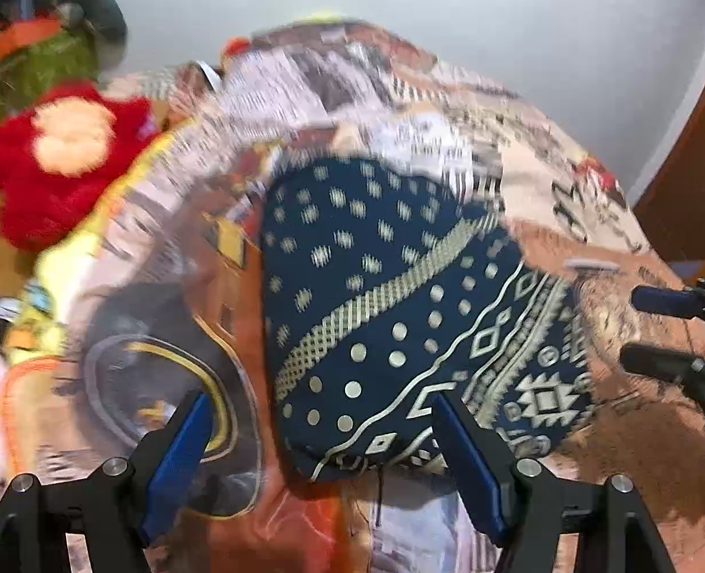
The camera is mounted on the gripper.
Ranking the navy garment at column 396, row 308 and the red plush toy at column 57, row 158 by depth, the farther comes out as the red plush toy.
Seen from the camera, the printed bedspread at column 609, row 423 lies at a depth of 208 mm.
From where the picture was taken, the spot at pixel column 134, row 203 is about 232 mm away.
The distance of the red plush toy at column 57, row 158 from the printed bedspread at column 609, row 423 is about 616 mm.
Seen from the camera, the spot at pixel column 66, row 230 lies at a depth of 292 mm.
